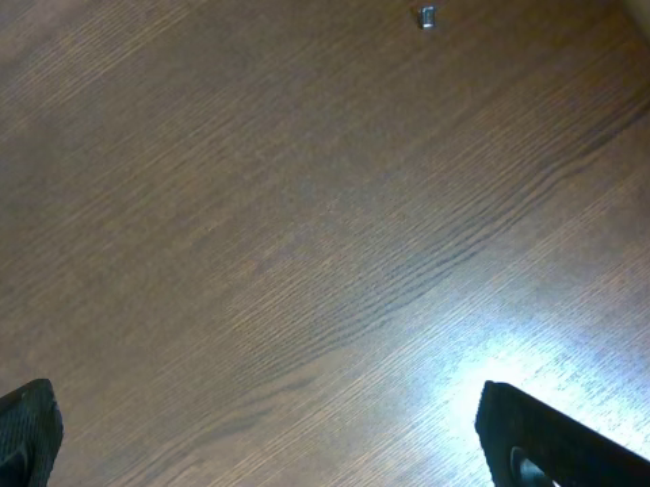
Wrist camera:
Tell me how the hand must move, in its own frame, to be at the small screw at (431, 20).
0.118 m to the right; 0.086 m up; 0.300 m forward

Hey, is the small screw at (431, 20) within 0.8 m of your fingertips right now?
yes

